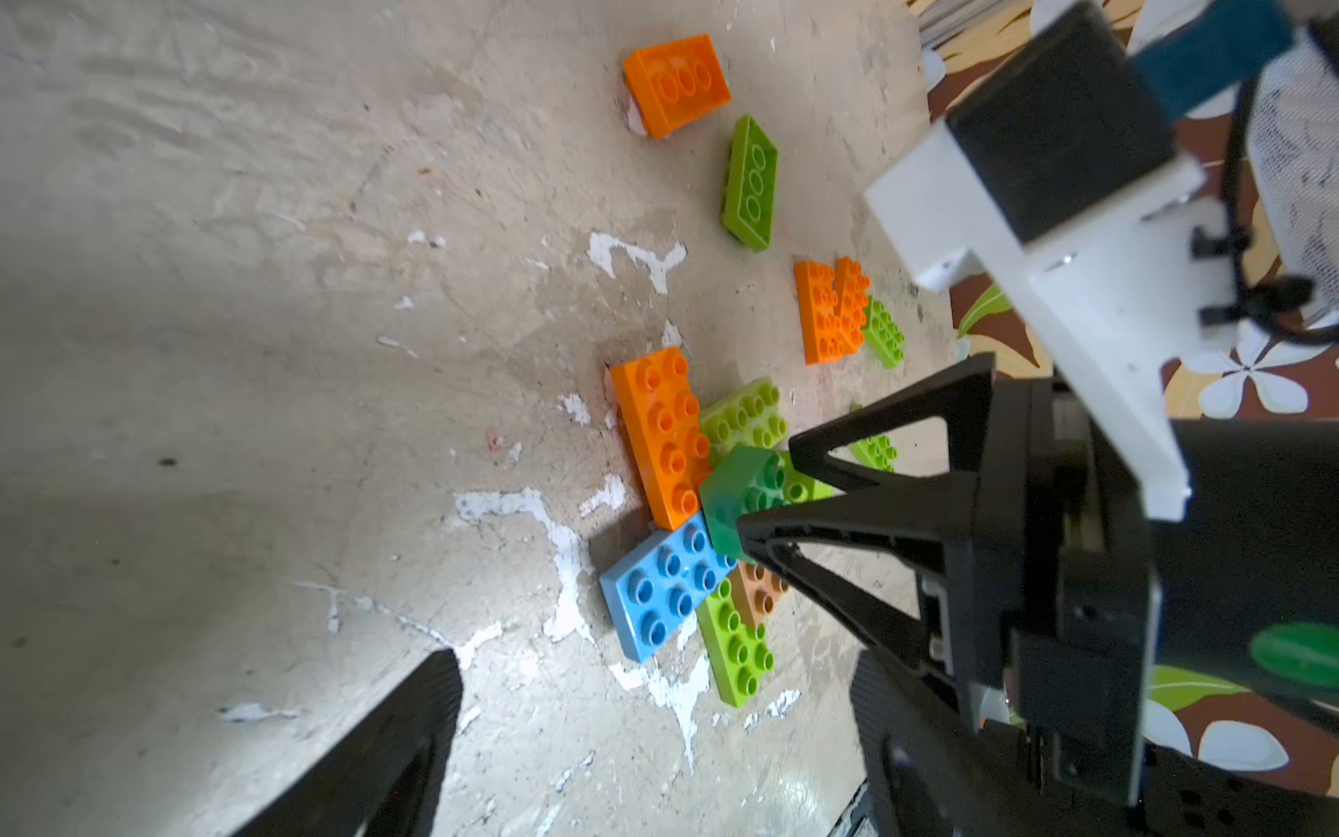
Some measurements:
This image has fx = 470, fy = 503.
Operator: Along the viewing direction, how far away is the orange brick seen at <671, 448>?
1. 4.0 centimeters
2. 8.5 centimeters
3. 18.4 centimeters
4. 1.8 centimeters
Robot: 3
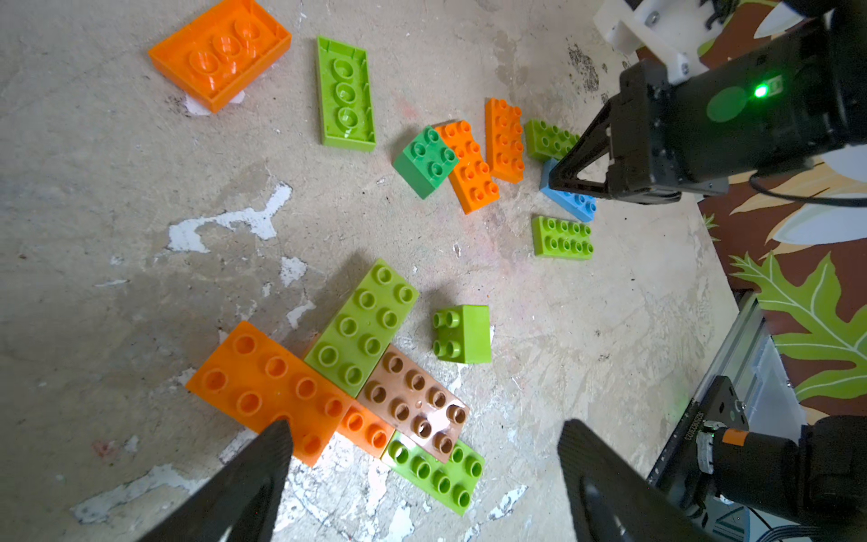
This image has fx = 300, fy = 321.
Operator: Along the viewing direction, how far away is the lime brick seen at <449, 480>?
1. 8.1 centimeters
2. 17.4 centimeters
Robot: 2
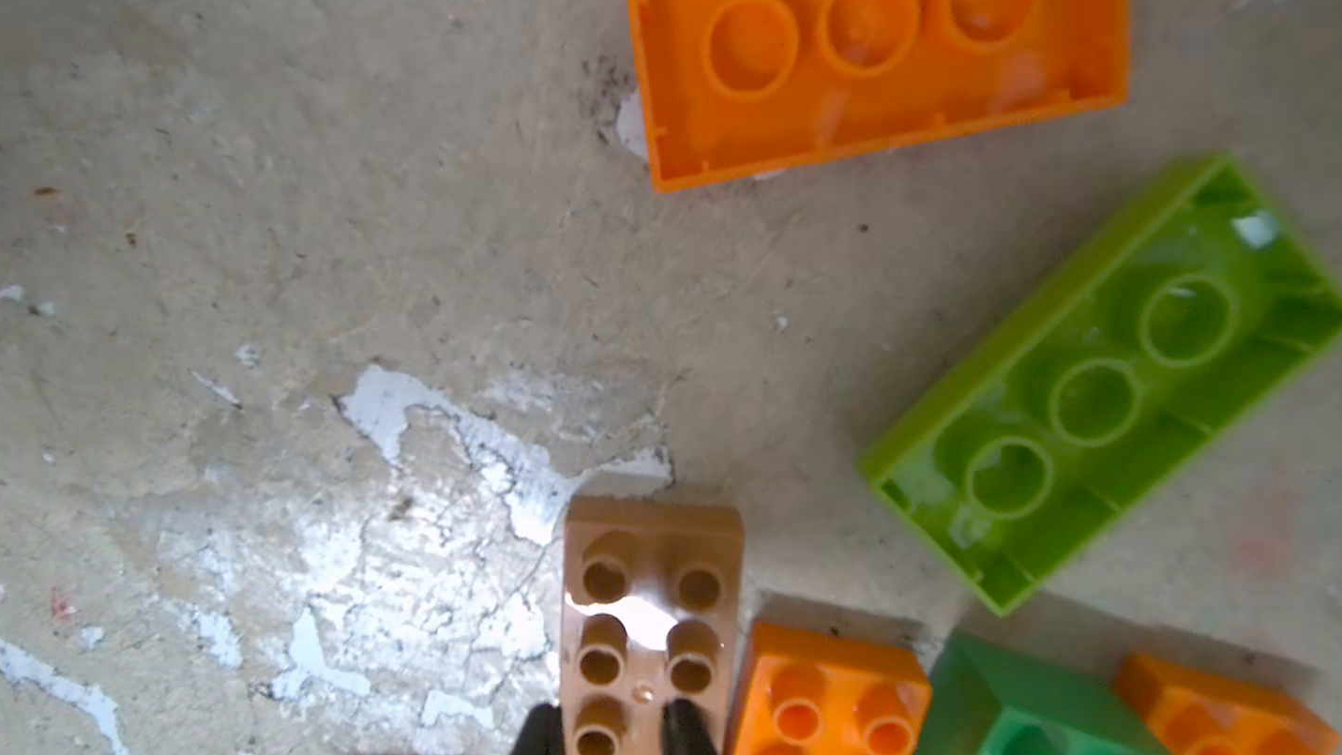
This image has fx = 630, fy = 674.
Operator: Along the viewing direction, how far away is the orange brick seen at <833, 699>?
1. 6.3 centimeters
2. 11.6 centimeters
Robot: 2
